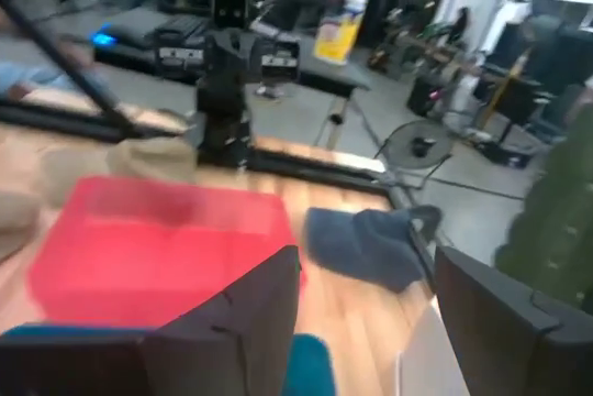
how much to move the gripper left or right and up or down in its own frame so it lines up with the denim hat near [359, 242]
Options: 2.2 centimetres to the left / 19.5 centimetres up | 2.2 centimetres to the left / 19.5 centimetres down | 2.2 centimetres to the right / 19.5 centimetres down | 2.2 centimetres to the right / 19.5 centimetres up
2.2 centimetres to the right / 19.5 centimetres down
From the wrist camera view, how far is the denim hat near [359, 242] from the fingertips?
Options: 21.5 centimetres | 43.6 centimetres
43.6 centimetres
